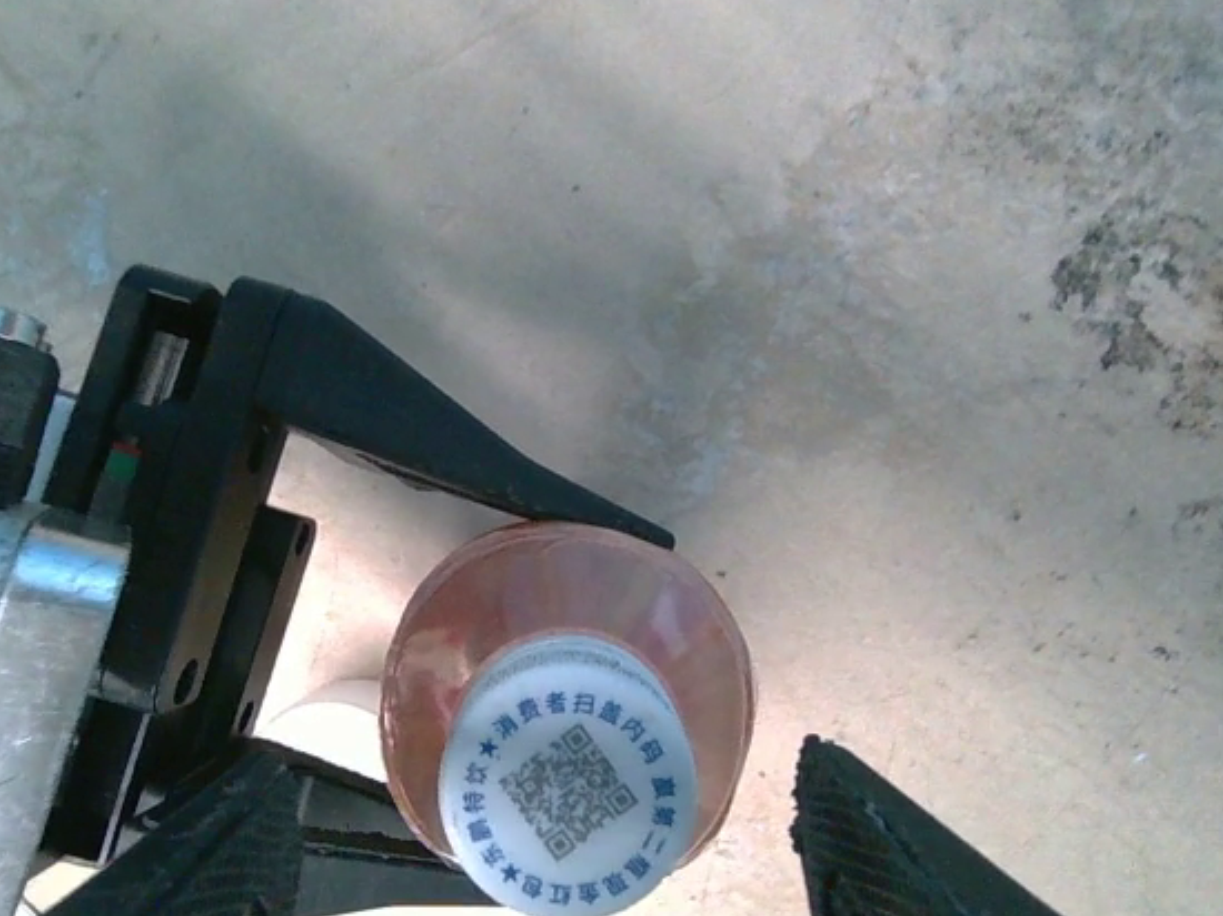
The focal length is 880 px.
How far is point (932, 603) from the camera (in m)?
0.279
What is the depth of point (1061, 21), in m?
0.287
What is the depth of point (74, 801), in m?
0.145
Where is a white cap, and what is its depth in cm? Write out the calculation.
Position in the image: (565, 768)
Edge pixels: (441, 777), (694, 777)
Size in pixels = 694 - 441 = 253 px
Actual size ~ 2.8 cm
Distance = focal length * actual size / size in pixels = 880 * 2.8 / 253 = 9.7 cm
